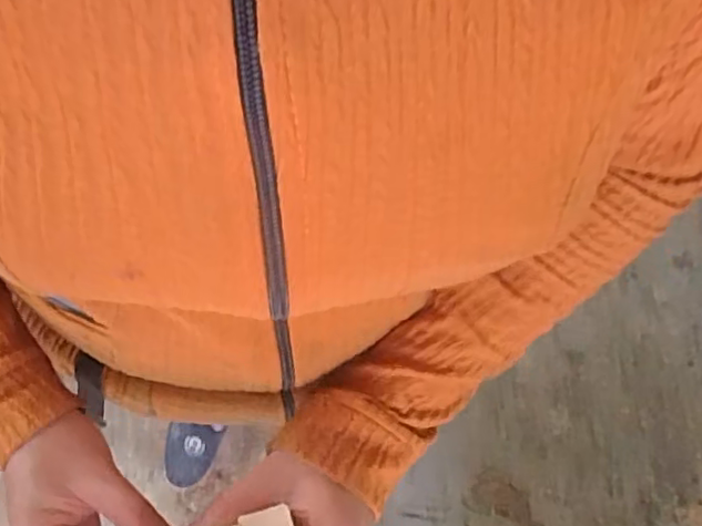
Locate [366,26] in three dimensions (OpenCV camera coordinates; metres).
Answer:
(0.002, -0.063, 0.199)

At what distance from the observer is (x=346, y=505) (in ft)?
1.124

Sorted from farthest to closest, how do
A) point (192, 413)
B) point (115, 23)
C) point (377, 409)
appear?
point (192, 413) > point (377, 409) > point (115, 23)

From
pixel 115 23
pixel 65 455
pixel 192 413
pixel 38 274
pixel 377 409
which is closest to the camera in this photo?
pixel 115 23

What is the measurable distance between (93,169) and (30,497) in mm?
191

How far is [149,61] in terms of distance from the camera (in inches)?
7.69

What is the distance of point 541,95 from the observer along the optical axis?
0.223m

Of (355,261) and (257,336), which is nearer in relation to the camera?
(355,261)

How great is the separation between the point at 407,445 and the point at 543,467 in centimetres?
108.8

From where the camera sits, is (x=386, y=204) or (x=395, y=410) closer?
(x=386, y=204)

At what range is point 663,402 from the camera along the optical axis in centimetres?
147.0

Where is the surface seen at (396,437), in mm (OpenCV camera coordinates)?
(22, 93, 372)

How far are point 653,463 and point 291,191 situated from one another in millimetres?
1397

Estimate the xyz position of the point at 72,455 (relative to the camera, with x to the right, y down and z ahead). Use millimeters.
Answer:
(-142, 99, 327)

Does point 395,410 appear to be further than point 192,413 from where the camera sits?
No

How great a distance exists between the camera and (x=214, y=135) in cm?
20.7

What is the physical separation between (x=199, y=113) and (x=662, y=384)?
1453mm

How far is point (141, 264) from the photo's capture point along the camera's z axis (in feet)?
0.779

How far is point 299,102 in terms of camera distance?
0.661ft

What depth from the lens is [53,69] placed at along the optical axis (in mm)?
199

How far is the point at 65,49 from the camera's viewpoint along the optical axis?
0.195 m

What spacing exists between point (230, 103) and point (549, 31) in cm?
8.8

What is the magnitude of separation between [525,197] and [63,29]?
0.152 m
